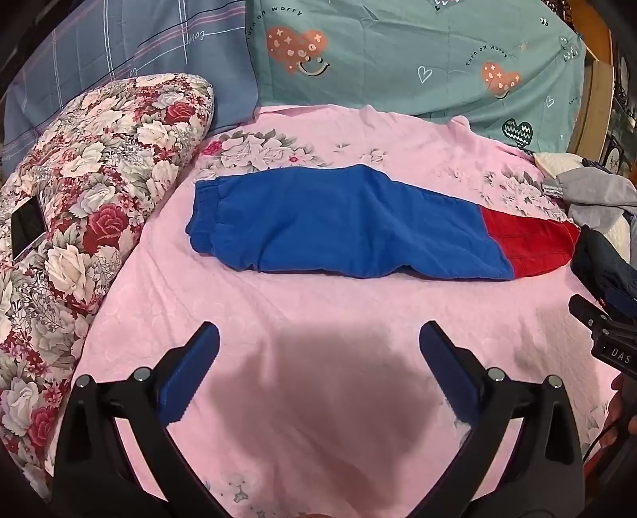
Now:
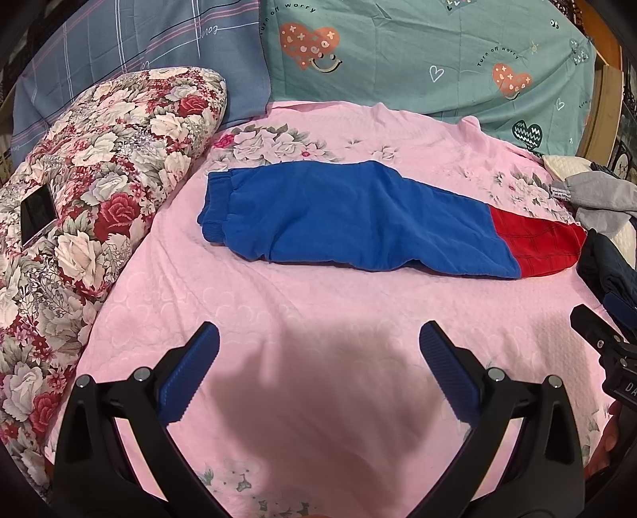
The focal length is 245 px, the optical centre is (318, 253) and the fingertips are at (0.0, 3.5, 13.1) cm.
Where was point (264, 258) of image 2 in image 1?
[252, 268]
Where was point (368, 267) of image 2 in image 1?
[359, 274]
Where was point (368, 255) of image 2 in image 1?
[358, 262]
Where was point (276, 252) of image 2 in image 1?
[264, 261]
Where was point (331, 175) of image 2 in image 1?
[320, 181]
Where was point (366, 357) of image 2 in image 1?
[359, 364]
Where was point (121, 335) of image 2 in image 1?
[114, 348]
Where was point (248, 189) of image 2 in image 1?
[236, 197]
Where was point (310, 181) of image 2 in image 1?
[299, 188]
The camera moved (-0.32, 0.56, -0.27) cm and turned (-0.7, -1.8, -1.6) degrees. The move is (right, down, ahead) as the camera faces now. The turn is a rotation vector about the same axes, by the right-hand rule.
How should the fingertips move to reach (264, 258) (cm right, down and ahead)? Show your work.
In image 1: (252, 268)
Lens distortion: small
Without the rotation = (252, 268) rotated by (0.7, 1.8, 1.6) degrees = (260, 263)
Disparity in y = 263 − 258 = 5 px, too small to triangulate
Depth ≈ 27.8 cm
Right of the camera ≈ -6.3 cm
Down from the camera ≈ 0.6 cm
Offset = (right, down, depth) − fingertips = (-6.3, 0.6, 27.8) − (0.0, 3.5, 13.1) = (-6.3, -2.9, 14.7) cm
Would closing now pinch that exact spot? no
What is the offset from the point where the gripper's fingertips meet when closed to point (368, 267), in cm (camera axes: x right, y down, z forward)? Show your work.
In image 1: (359, 274)
Lens distortion: small
Without the rotation = (359, 274) rotated by (0.7, 1.8, 1.6) degrees = (366, 272)
Disparity in y = 272 − 267 = 5 px, too small to triangulate
Depth ≈ 26.0 cm
Right of the camera = (x − centre x) × depth / focal length = (368 − 318) × 26.0 / 245 = 5.3 cm
Down from the camera = (y − centre y) × depth / focal length = (267 − 253) × 26.0 / 245 = 1.5 cm
Offset = (right, down, depth) − fingertips = (5.3, 1.5, 26.0) − (0.0, 3.5, 13.1) = (5.3, -2.0, 12.9) cm
Would closing now pinch that exact spot? no
